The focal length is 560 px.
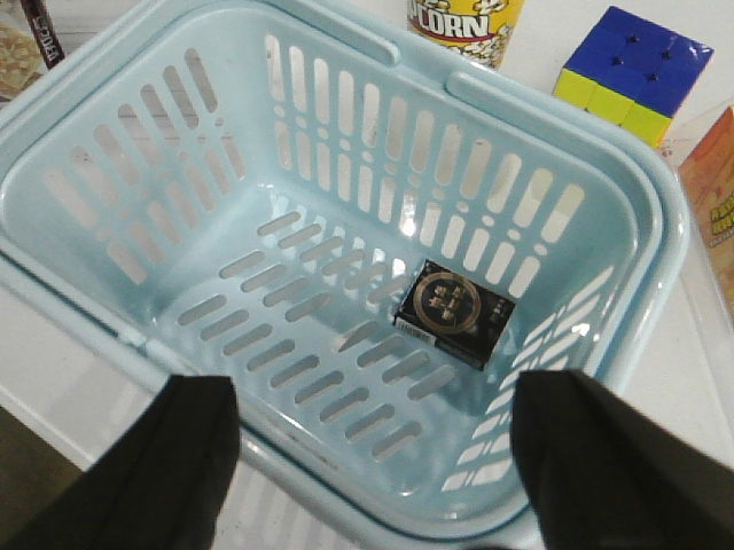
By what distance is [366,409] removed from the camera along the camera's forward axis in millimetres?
399

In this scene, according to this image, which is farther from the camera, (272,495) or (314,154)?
(314,154)

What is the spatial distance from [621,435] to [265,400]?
0.339m

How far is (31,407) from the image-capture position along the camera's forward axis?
0.408 metres

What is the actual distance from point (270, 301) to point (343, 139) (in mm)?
137

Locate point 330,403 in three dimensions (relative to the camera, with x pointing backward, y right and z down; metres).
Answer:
(-0.400, -0.023, 0.101)

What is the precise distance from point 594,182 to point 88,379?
366 millimetres

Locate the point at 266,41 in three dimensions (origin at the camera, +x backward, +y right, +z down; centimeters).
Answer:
(-36.1, -6.1, -14.0)

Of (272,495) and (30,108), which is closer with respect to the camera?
(30,108)

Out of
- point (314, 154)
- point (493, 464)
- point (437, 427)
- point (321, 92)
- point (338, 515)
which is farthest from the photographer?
point (314, 154)

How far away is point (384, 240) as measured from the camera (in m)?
0.457

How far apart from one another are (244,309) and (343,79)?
7.39 inches

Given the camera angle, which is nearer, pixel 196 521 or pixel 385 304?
pixel 196 521

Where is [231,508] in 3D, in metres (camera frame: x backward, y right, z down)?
(-0.377, -0.088, 0.163)

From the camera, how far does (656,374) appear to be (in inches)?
16.51

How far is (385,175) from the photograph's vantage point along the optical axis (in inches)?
15.65

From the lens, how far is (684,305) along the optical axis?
17.51 inches

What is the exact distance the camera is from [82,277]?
347 millimetres

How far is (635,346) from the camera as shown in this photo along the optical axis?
23.3cm

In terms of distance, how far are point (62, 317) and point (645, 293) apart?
0.819 feet

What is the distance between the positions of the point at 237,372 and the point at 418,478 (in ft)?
0.479

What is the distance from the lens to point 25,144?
0.290m

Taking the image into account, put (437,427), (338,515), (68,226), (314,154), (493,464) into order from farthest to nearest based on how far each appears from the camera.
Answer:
1. (314,154)
2. (437,427)
3. (68,226)
4. (493,464)
5. (338,515)
